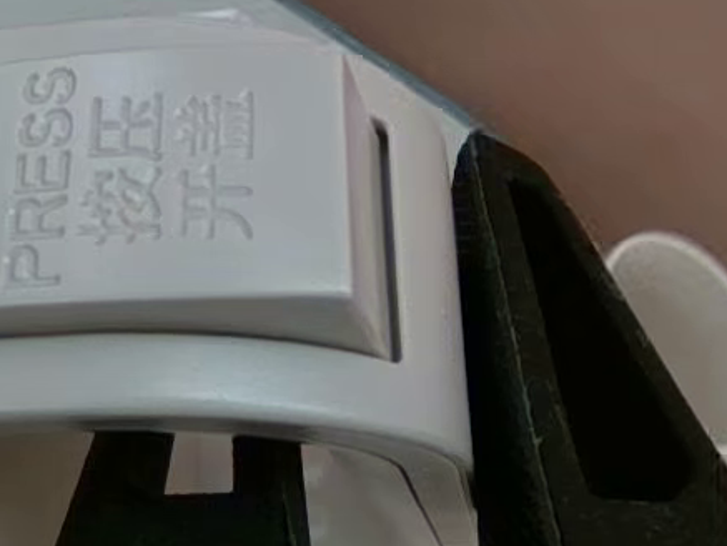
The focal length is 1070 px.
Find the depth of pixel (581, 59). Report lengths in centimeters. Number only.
45.0

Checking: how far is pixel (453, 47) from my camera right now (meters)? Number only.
0.457

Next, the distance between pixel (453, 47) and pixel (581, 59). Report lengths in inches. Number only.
2.1

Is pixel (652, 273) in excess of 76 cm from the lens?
No

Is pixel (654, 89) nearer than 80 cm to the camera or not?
Yes

